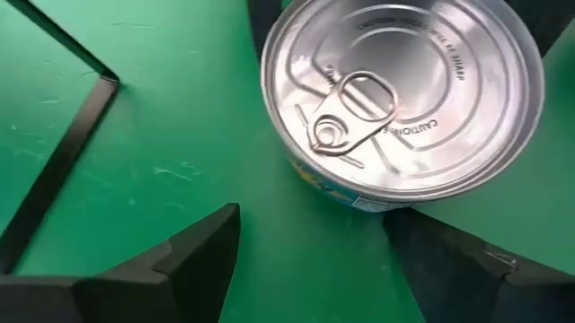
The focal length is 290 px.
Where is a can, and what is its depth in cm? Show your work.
Position in the image: (404, 86)
Edge pixels: (267, 105), (542, 105)
Size in the image = 542 - 267 = 275 px
True size ≈ 7.4 cm
Depth = focal length · true size / size in the image = 290 · 7.4 / 275 = 7.8 cm
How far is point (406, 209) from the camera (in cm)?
9.8
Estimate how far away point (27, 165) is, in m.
0.128
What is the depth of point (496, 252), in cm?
6.7
